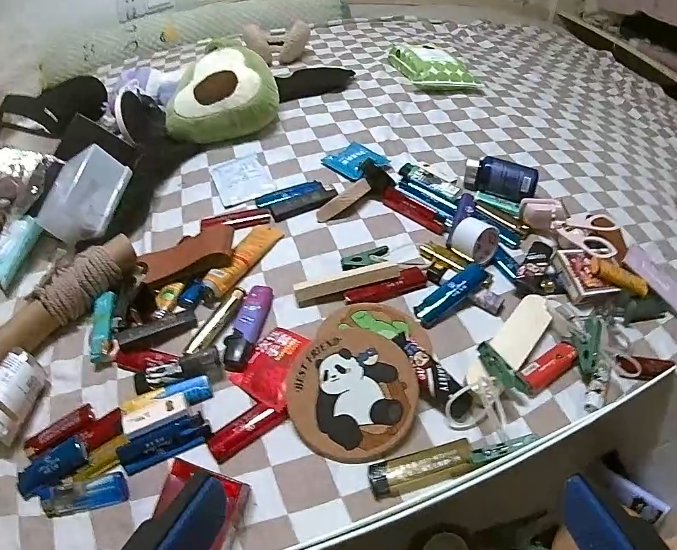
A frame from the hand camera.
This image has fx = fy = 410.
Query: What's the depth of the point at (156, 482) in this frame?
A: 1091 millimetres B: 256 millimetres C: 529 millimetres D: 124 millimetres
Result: B: 256 millimetres
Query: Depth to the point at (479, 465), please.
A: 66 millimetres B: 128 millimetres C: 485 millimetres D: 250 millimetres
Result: D: 250 millimetres
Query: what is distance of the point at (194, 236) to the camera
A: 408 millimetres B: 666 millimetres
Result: A: 408 millimetres
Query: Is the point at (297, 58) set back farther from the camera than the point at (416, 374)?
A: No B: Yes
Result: B: Yes
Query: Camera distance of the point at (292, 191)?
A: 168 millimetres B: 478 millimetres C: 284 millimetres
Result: B: 478 millimetres
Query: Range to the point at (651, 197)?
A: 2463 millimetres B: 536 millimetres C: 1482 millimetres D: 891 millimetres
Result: B: 536 millimetres
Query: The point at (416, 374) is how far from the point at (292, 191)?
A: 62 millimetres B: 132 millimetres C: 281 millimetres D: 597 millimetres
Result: C: 281 millimetres
